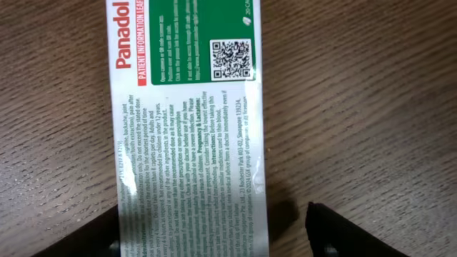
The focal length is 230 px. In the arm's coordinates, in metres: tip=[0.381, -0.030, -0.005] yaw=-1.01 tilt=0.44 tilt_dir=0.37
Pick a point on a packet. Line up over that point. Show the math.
Packet: pixel (184, 43)
Spot straight below the gripper: (225, 212)
Gap right in the image: about -0.015 m
Gap up in the image: about 0.063 m
Image right, in the arm's axes = (cos(yaw), sin(yaw)) = (cos(-1.01), sin(-1.01)) = (0.532, -0.847)
Image up, in the arm's axes = (-sin(yaw), cos(yaw)) = (0.847, 0.532)
Move = gap right * image right + gap up * image up = -0.015 * (0.532, -0.847) + 0.063 * (0.847, 0.532) = (0.045, 0.046) m
Goal = tip + move = (0.381, -0.030) + (0.045, 0.046) = (0.426, 0.016) m
Distance to move = sqrt(0.045^2 + 0.046^2) = 0.064 m
Lined up already (within 0.02 m)? 0.064 >= 0.02, so no
